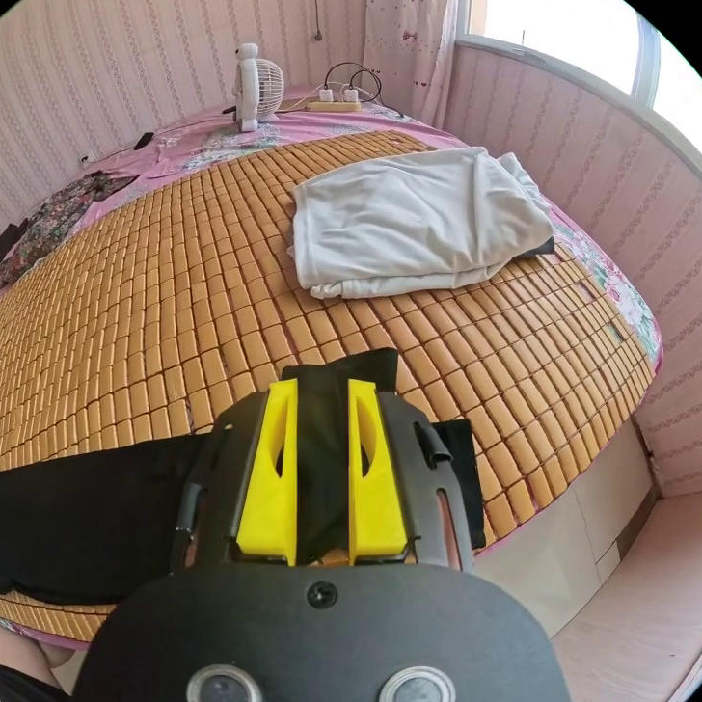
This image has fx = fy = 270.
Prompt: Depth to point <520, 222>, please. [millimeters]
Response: It's about 274 millimeters away.

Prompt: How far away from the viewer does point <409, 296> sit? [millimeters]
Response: The depth is 308 millimeters.

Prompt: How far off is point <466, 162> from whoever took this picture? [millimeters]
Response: Depth: 354 millimeters.

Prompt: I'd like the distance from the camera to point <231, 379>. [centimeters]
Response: Approximately 25.3 centimeters.

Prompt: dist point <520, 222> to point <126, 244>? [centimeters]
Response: Around 64.3 centimeters.

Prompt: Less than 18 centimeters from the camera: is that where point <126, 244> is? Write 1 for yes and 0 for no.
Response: 0

